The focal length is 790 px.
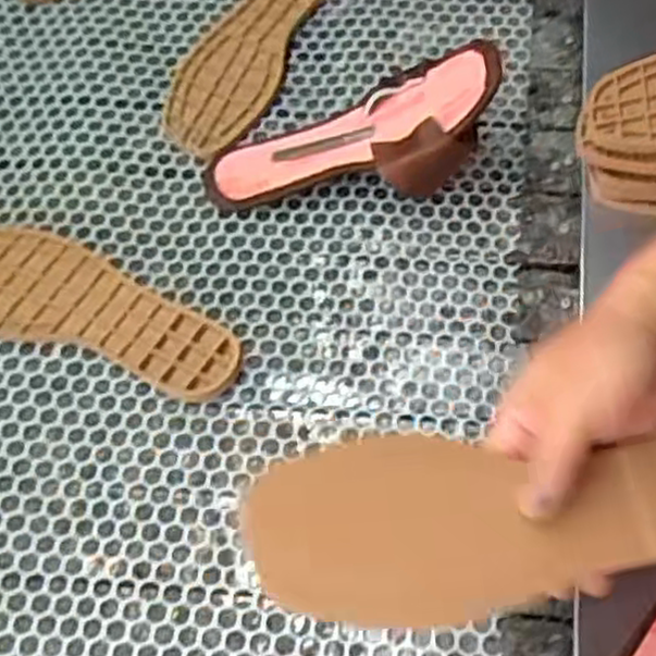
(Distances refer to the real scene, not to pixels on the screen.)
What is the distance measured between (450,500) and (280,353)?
0.880ft

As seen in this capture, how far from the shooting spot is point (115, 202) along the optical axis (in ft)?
2.23

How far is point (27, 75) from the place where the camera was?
754mm

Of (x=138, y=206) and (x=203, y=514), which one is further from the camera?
(x=138, y=206)

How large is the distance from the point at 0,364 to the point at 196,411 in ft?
0.50

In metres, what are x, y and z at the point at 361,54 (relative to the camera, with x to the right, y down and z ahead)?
(0.035, -0.239, 0.721)

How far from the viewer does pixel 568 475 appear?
1.135 feet

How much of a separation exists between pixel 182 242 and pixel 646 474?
1.369ft

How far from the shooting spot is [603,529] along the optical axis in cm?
36.2

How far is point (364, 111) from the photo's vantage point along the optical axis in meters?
0.64

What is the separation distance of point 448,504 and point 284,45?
51.3 centimetres

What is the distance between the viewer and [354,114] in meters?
0.65

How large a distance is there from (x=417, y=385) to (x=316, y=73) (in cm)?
31.8

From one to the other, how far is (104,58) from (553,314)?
45.6cm

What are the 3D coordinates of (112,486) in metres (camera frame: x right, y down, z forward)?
(-0.144, 0.111, 0.566)

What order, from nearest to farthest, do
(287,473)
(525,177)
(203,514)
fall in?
(287,473), (203,514), (525,177)

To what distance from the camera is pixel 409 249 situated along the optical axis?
622 millimetres

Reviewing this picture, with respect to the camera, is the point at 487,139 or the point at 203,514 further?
the point at 487,139

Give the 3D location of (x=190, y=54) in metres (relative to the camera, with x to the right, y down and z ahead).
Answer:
(-0.115, -0.240, 0.750)

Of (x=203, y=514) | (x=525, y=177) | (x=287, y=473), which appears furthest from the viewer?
(x=525, y=177)

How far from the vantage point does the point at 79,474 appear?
57.5 centimetres

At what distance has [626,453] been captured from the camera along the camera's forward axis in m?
0.38

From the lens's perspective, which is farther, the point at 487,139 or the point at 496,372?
the point at 487,139
